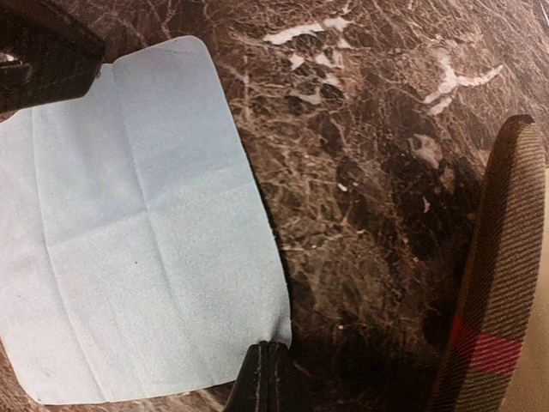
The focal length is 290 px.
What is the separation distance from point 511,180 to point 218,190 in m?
0.090

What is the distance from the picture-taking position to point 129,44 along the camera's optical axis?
0.345 feet

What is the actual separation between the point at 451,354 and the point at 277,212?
7.4cm

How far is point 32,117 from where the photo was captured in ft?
0.329

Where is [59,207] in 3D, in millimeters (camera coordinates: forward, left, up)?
(97, 82, 0)

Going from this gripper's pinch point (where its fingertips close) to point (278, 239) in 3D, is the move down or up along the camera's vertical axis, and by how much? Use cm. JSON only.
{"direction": "up", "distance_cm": 4.1}

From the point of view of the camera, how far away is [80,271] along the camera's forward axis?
3.75 inches

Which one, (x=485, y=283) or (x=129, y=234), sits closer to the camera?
(x=485, y=283)

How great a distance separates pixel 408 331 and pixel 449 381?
0.036 metres

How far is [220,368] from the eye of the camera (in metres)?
0.095

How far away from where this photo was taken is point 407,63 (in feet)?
0.355

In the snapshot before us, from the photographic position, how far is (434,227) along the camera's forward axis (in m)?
0.102

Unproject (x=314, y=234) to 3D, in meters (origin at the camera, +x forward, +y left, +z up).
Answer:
(0.101, -0.017, -0.010)

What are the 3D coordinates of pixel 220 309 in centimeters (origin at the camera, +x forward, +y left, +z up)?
(9.7, 1.6, -3.6)

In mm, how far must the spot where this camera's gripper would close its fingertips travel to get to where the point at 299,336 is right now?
13

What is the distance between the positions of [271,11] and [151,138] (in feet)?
0.244

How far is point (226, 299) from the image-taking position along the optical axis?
9.8 cm

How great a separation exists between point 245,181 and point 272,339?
0.057m

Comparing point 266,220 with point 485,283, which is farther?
point 266,220

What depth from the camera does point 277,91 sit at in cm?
10.5

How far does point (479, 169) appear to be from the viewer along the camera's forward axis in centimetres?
10.5

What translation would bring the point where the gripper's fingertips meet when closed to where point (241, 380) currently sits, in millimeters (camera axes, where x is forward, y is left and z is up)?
(-24, 7, 5)

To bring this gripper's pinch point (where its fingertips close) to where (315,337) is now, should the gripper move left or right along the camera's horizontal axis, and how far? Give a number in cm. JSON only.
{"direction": "right", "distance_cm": 1.7}

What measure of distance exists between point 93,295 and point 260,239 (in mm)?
68

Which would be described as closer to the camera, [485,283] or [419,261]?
[485,283]
